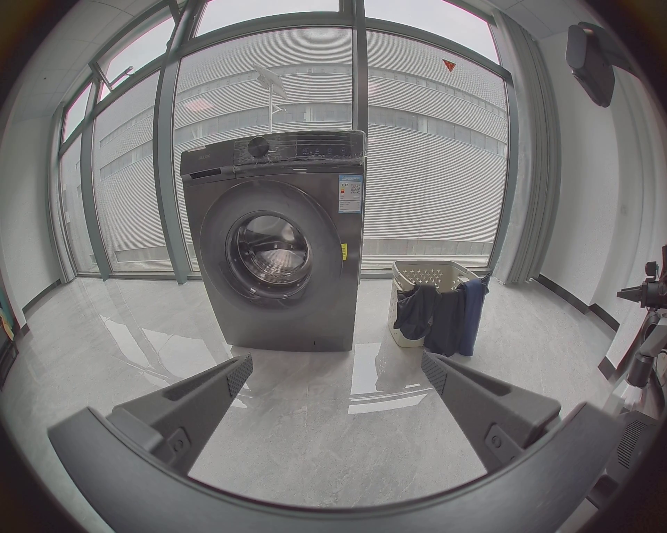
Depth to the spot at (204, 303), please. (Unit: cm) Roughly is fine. 105 cm.
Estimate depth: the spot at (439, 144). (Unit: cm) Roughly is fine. 108 cm.
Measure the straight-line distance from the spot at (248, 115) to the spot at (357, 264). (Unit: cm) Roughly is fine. 126 cm.
